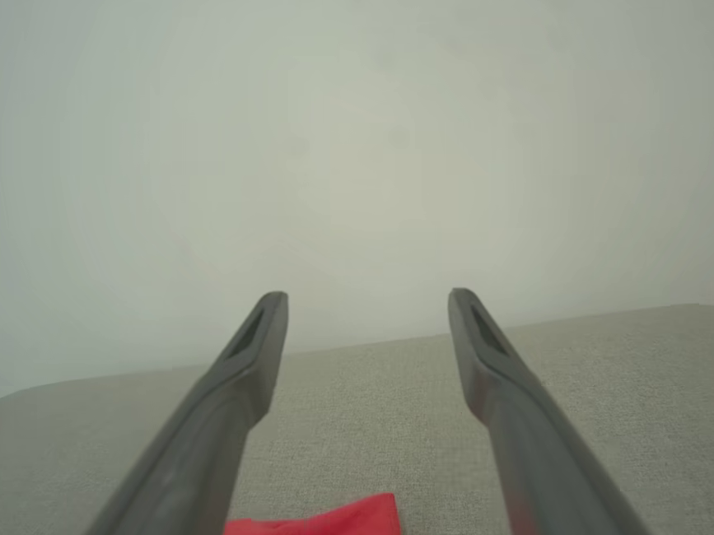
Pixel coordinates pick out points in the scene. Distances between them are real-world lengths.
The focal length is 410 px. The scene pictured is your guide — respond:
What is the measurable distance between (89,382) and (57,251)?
10.83 inches

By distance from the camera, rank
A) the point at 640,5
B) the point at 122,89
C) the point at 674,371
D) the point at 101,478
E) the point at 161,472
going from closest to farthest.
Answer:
the point at 161,472
the point at 674,371
the point at 101,478
the point at 640,5
the point at 122,89

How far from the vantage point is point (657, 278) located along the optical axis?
22.12 inches

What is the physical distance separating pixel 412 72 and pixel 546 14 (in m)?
0.179

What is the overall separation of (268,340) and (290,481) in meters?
0.261

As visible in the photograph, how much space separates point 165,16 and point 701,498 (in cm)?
78.3

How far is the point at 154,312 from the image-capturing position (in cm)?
73.6

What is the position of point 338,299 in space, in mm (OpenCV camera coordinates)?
(-29, 52, 665)

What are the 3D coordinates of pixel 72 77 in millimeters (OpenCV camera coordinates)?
(-429, -287, 641)

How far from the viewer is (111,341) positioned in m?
0.773

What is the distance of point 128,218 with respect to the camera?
27.20 inches

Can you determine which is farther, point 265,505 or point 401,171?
point 401,171

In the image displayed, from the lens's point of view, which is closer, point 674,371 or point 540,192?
point 674,371

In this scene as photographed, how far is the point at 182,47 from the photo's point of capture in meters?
0.599

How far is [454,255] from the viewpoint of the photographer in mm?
609

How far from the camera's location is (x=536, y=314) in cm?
61.0

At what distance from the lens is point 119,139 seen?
65.6cm
